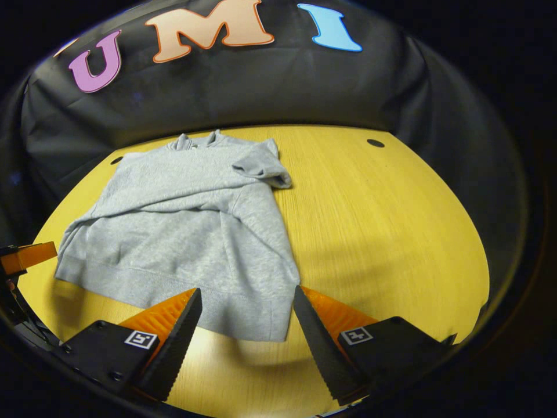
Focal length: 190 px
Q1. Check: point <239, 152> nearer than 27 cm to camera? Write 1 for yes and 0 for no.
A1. 0

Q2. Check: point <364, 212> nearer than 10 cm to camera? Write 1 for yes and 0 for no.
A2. 0

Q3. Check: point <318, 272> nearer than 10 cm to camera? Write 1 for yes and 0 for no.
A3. 0

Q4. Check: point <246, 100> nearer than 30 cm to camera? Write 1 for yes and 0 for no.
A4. 0

